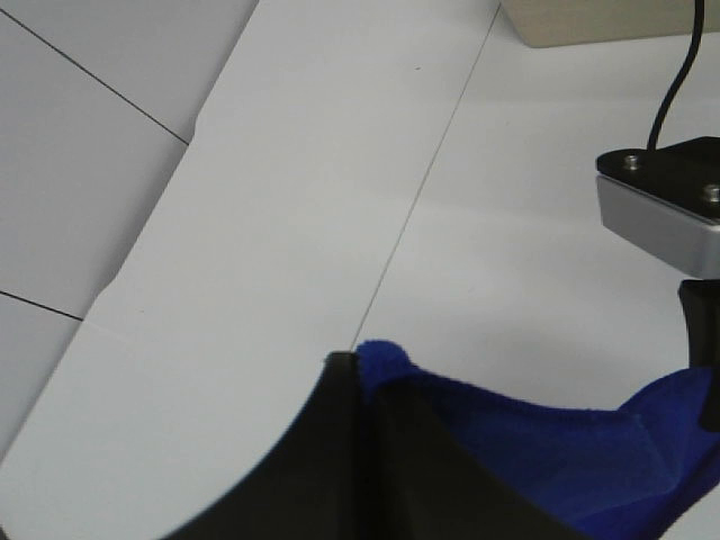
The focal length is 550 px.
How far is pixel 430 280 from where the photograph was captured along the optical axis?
692mm

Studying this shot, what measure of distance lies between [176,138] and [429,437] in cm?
113.2

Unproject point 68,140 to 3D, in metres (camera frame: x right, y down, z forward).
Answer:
(-0.499, -0.182, 0.966)

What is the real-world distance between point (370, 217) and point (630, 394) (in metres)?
0.393

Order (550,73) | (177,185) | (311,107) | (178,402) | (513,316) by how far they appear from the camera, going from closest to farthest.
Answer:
(513,316)
(550,73)
(178,402)
(311,107)
(177,185)

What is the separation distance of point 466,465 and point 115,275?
1126 mm

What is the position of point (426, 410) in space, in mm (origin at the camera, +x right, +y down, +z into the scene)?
(11, 27, 91)

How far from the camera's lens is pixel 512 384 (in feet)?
1.926

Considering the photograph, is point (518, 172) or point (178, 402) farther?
point (178, 402)

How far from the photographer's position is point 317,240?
2.691ft

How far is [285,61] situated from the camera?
104.5 cm

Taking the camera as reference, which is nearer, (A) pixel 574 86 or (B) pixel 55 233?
(A) pixel 574 86

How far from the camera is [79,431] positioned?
92.4 centimetres

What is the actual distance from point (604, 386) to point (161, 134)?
0.906 meters

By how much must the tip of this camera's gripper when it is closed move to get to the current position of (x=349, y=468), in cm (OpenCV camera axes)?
(-0.1, -0.1, -4.4)

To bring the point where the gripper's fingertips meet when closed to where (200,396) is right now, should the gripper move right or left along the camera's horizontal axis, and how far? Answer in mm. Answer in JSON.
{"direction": "left", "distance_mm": 229}

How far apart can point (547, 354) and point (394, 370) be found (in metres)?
0.521

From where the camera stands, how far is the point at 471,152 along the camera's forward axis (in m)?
0.735

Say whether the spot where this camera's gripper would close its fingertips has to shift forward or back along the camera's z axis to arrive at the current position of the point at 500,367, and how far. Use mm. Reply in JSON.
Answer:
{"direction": "forward", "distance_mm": 481}

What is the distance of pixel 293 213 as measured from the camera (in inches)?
34.28

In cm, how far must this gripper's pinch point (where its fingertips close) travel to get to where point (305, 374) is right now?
63.3

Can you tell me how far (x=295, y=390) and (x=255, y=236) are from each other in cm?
27.4

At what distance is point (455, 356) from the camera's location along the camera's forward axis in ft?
2.082

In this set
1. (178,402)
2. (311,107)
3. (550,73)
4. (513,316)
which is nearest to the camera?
(513,316)

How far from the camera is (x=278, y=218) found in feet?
2.899

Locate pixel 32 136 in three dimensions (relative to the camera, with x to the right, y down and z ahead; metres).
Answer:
(-0.535, -0.179, 0.921)
